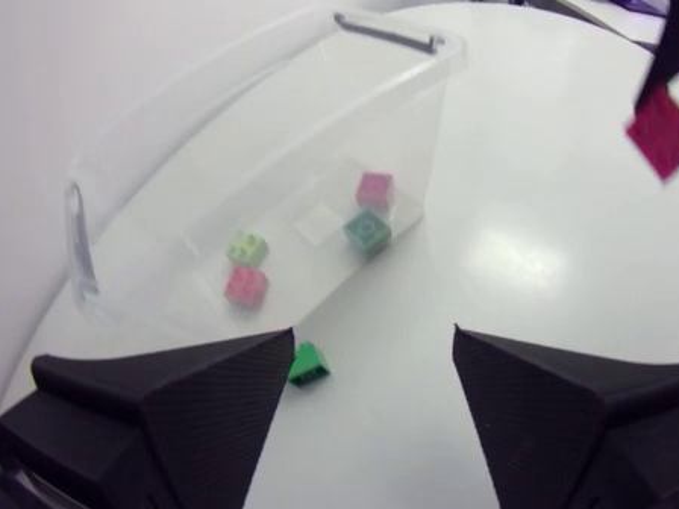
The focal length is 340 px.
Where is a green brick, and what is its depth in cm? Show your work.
Position in the image: (367, 229)
Endpoints: (354, 246), (381, 219)
Apparent span = sqrt((381 - 354)**2 + (246 - 219)**2) = 38 px
Physical span ~ 3.1 cm
Distance = focal length * physical span / apparent span = 340 * 3.1 / 38 = 27.7 cm
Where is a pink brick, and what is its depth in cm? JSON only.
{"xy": [246, 287], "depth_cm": 20.7}
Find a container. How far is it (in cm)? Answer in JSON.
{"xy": [243, 152], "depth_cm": 30.8}
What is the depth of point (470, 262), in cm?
30.4
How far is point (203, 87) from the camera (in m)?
0.24
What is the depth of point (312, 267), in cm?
25.4
